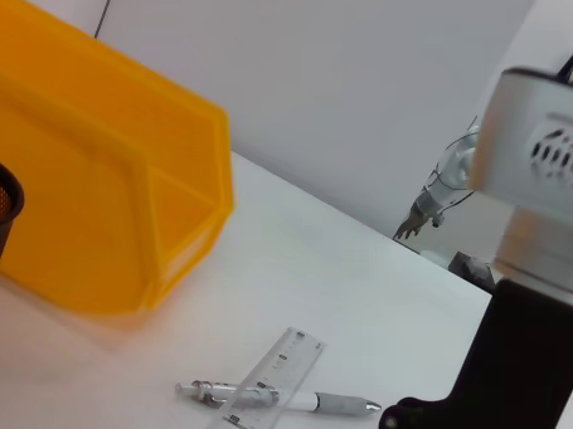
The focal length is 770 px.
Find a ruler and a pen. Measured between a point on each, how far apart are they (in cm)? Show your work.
Ruler: pixel (291, 357), depth: about 51.1 cm
Pen: pixel (213, 394), depth: about 43.2 cm
Gap across the image: about 4.8 cm
Depth gap = 51.1 - 43.2 = 7.9 cm
Distance = sqrt(gap across the image^2 + depth gap^2) = sqrt(4.8^2 + 7.9^2) = 9.2 cm
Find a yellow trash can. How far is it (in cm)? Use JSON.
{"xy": [117, 155], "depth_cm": 39.4}
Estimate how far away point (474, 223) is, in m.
2.49
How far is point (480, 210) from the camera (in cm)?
246.9
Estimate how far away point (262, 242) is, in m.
0.66
